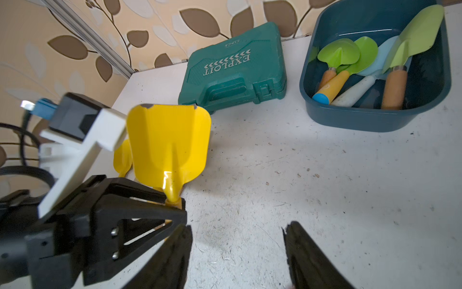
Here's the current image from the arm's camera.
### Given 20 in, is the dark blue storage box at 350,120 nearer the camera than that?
Yep

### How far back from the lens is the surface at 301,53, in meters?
0.376 m

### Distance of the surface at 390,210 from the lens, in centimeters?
20.3 cm

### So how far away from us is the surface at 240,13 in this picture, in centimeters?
41.2 cm

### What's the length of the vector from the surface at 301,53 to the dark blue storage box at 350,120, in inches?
8.6 in

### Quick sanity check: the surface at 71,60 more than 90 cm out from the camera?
Nope

